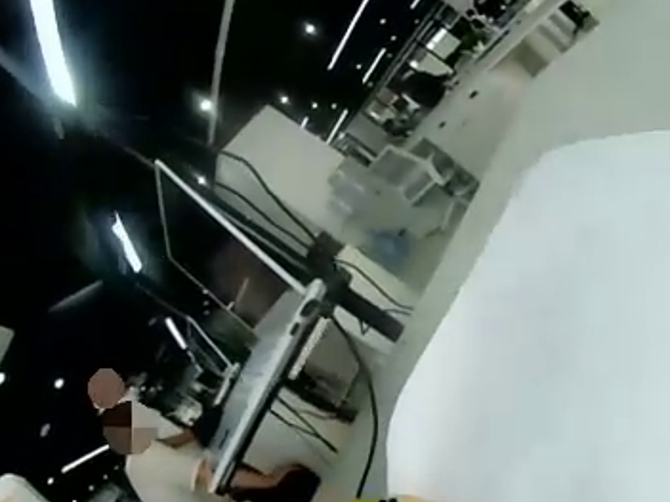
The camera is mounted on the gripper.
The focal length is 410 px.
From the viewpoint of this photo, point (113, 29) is two hundred forty centimetres away.
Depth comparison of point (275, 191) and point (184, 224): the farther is point (275, 191).
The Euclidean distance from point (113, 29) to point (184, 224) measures two hundred ninety-four centimetres.
